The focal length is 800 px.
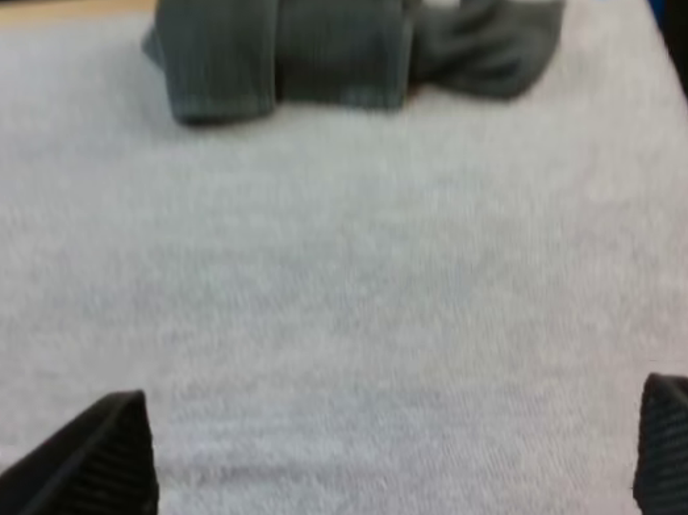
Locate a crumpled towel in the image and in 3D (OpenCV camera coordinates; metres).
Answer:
(338, 26), at (-0.003, -0.146, 0.511)

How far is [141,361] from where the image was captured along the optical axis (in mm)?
413

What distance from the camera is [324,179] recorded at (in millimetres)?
493

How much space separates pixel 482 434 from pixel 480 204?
15.2 cm

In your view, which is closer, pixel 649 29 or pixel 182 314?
pixel 182 314

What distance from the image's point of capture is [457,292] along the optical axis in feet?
1.353

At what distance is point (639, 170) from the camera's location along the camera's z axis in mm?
457

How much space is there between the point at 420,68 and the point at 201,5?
0.154 m

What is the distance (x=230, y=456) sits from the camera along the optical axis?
1.191 feet

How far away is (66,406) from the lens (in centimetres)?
40.0

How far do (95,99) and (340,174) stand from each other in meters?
0.221

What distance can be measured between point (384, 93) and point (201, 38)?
5.09 inches

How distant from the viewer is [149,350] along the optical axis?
418mm

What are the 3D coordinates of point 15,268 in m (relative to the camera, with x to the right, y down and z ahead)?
(-0.196, 0.007, 0.481)

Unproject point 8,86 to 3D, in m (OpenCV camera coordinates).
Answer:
(-0.263, -0.135, 0.637)

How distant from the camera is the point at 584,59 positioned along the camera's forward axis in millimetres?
537

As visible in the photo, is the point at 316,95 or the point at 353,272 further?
the point at 316,95
